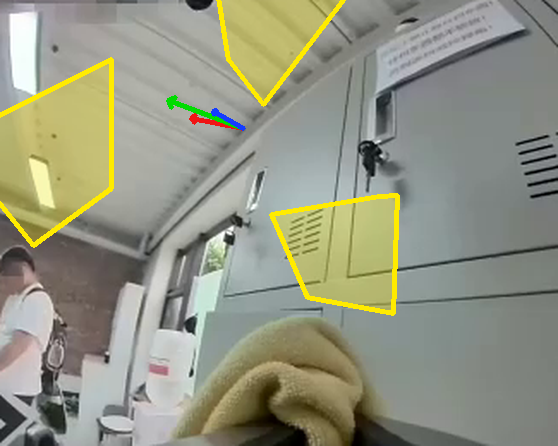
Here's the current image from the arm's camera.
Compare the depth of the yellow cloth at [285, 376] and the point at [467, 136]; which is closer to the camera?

the yellow cloth at [285, 376]

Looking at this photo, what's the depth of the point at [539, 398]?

~8.1 cm

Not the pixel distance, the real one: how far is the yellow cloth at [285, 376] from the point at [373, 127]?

~33.4 cm

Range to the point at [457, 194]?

~19.6 cm

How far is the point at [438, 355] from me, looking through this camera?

~14.8 cm

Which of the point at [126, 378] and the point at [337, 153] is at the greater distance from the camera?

the point at [126, 378]

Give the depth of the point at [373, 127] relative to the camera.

~33.3 cm

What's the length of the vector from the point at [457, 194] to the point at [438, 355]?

~14.0 cm

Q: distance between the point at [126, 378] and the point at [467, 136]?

~437.2 cm

